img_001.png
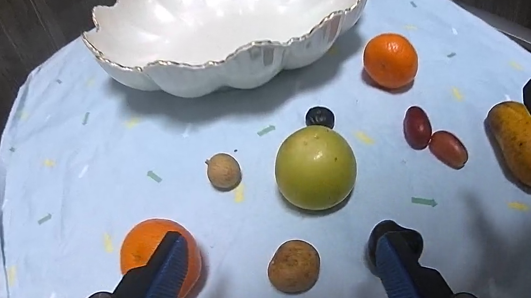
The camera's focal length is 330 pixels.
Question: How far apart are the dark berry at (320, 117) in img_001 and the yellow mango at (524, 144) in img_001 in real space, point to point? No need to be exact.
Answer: 6 in

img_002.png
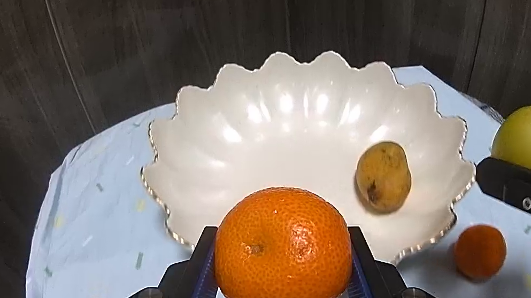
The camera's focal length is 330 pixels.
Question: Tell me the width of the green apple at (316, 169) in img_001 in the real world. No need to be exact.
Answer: 2 in

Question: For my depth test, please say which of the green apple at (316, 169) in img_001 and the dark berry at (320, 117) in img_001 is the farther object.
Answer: the dark berry

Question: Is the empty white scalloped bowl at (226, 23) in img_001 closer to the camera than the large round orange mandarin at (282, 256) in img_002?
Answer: no

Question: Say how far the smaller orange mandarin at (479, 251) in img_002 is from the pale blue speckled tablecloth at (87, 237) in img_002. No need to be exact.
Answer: 13 in

